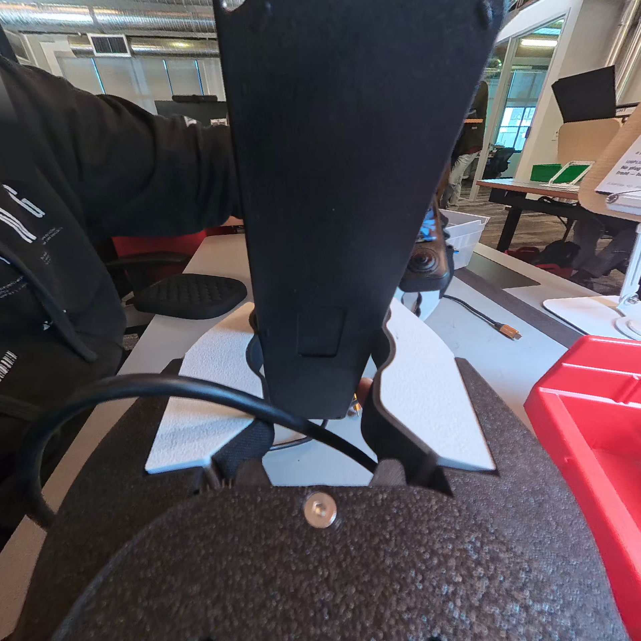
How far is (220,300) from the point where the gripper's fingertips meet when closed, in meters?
0.332

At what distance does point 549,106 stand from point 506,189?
11.509ft

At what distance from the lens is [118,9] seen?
12.731 ft

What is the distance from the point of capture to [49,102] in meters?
0.276

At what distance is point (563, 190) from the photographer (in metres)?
1.518

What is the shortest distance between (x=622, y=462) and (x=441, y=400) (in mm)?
276

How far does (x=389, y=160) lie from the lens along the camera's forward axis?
2.41 inches

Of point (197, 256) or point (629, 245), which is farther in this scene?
point (629, 245)

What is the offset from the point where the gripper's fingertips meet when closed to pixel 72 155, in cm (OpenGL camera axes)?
(-28.2, 17.9, -16.2)

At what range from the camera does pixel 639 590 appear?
0.121m

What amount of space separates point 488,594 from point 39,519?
103 mm

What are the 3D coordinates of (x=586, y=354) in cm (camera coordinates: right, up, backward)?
(19.5, -2.5, -19.7)

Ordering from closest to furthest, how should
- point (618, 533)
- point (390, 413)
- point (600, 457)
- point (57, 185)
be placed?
point (390, 413), point (618, 533), point (600, 457), point (57, 185)

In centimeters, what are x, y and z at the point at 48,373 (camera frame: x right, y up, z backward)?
(-26.6, -5.1, -26.3)

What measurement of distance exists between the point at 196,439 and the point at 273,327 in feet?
0.150

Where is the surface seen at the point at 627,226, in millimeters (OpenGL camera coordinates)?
(1496, 459, -1312)

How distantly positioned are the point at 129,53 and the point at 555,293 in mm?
7260

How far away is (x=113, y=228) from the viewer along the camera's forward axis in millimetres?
394

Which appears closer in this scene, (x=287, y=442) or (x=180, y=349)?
(x=287, y=442)

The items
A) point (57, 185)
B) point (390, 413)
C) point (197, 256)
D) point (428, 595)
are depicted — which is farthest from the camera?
point (197, 256)

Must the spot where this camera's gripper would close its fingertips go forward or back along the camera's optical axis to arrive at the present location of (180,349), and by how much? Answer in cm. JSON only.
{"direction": "forward", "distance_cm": 21.3}

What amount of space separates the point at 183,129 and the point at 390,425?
46.8cm

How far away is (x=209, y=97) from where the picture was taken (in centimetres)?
484.6

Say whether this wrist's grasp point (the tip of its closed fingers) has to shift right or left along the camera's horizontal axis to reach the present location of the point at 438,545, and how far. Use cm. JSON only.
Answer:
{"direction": "right", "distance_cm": 2.0}

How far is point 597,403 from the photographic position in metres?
0.210

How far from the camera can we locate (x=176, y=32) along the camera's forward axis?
169.67 inches

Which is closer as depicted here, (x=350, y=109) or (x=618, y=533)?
(x=350, y=109)
